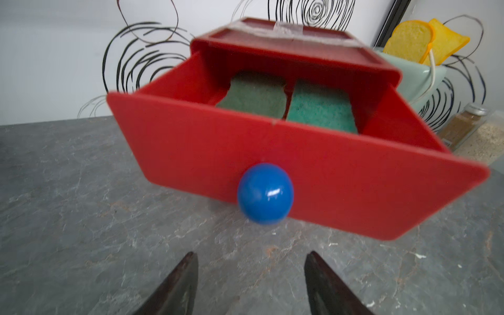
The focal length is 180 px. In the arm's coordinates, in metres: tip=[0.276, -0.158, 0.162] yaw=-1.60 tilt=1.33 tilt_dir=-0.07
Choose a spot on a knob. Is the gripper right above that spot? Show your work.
Knob: pixel (265, 194)
Where the gripper would land: below the image
Offset right in the image ≈ 0.004 m
Offset up in the image ≈ 0.015 m
Image right, in the arm's axes = (cos(yaw), sin(yaw)) = (cos(-1.60), sin(-1.60)) = (-0.029, -1.000)
Image up, in the arm's axes = (-sin(yaw), cos(yaw)) = (1.000, -0.029)
Move = offset right × image right + offset up × image up = 0.004 × (-0.029, -1.000) + 0.015 × (1.000, -0.029) = (0.015, -0.004) m
Goal = tip + move = (0.276, -0.158) + (0.015, -0.004) = (0.291, -0.162) m
Distance to move = √(0.015² + (-0.004)²) = 0.016 m
Lined up (within 0.02 m)? 0.016 < 0.02, so yes
